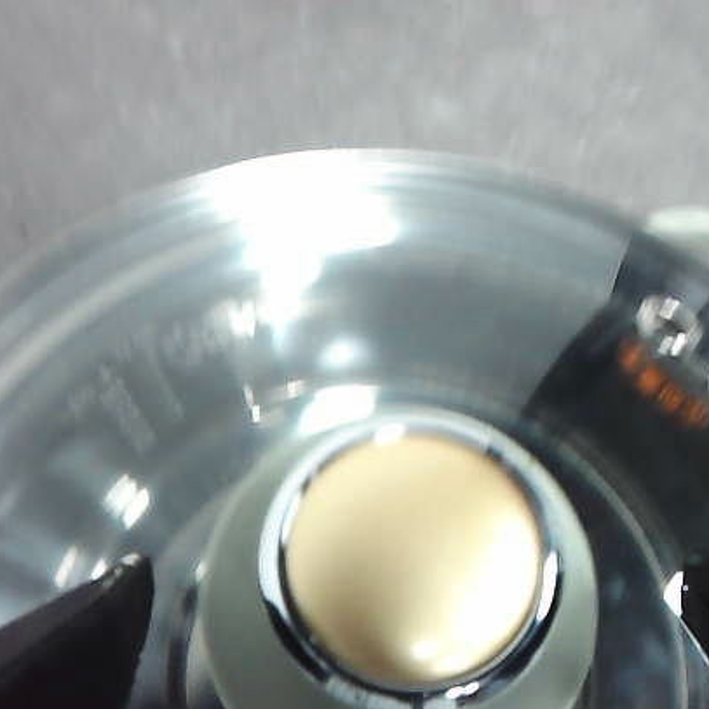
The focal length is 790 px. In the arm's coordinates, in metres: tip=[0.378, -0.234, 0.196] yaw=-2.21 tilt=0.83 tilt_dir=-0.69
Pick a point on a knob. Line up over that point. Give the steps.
Knob: at (415, 560)
Spot straight below the gripper: (422, 578)
Gap right in the picture ≈ -0.002 m
Gap up in the picture ≈ -0.002 m
Picture right, in the arm's axes = (cos(yaw), sin(yaw)) = (cos(-2.21), sin(-2.21)) = (-0.597, -0.803)
Picture up, in the arm's axes = (-sin(yaw), cos(yaw)) = (0.803, -0.597)
Move = gap right × picture right + gap up × picture up = -0.002 × (-0.597, -0.803) + (-0.002) × (0.803, -0.597) = (0.000, 0.003) m
New position = tip + move = (0.378, -0.234) + (0.000, 0.003) = (0.378, -0.231) m
Distance to move = √(0.000² + 0.003²) = 0.003 m
Lined up to begin with (within 0.02 m)? 0.003 < 0.02, so yes
